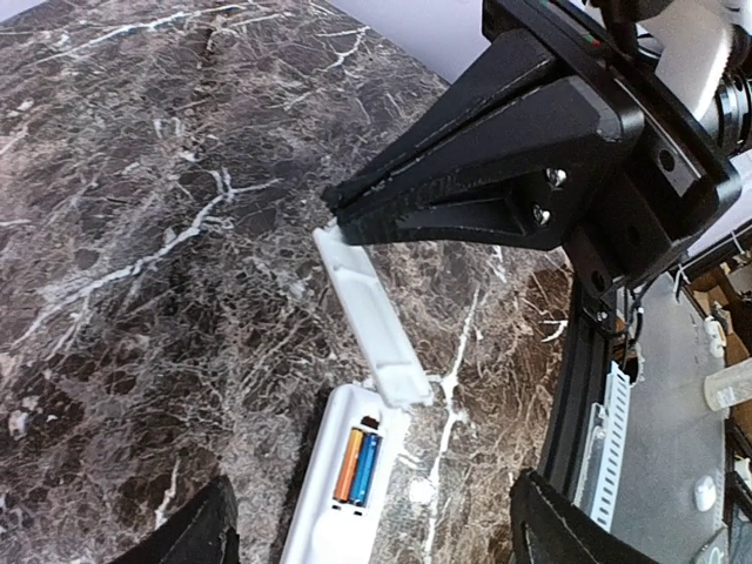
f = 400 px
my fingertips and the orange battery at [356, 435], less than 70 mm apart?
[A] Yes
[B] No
B
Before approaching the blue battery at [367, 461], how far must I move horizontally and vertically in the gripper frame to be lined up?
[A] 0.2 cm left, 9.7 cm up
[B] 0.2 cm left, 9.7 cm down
B
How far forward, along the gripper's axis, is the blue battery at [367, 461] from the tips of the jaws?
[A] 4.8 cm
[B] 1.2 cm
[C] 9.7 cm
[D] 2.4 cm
C
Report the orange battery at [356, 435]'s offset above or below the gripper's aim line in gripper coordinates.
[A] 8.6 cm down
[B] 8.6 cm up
A
